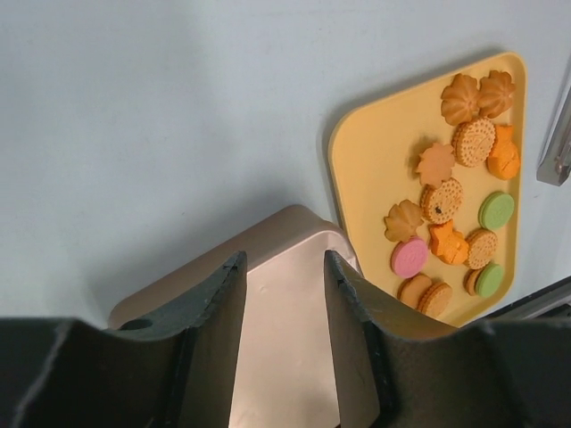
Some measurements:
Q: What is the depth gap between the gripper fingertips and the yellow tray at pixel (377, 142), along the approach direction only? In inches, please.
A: ~6 inches
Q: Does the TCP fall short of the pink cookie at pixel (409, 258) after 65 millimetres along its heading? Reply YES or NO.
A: YES
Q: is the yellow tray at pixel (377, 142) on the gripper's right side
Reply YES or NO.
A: YES
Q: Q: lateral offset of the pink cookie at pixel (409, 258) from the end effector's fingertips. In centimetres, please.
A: 12 centimetres right
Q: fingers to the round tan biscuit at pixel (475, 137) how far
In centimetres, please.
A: ~26 centimetres
